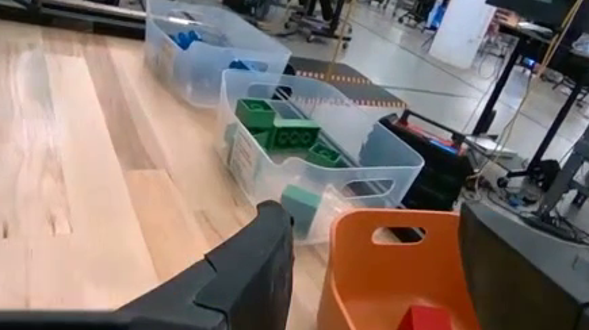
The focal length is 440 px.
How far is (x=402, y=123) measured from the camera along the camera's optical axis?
2.114 meters

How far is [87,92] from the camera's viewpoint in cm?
49.2

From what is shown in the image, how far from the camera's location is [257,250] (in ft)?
0.263

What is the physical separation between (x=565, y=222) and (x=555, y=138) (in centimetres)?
88.8

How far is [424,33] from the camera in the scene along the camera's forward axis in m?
4.972

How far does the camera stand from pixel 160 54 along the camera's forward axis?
0.587 m

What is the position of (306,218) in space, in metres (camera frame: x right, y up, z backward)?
(0.011, -0.044, -0.368)

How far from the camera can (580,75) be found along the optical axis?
8.734 feet

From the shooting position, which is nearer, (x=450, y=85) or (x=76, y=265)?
(x=76, y=265)

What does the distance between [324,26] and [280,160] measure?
13.706ft

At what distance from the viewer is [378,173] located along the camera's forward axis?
0.356m

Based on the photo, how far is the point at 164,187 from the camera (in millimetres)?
386

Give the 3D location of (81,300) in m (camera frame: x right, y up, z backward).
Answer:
(-0.123, -0.079, -0.268)

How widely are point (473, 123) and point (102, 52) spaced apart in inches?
130.59

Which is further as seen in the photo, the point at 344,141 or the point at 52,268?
the point at 344,141

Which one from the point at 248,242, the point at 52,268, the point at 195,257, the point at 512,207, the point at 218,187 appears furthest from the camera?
the point at 512,207

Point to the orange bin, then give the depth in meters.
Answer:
(364, 281), 0.318 meters

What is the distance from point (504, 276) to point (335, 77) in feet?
11.476
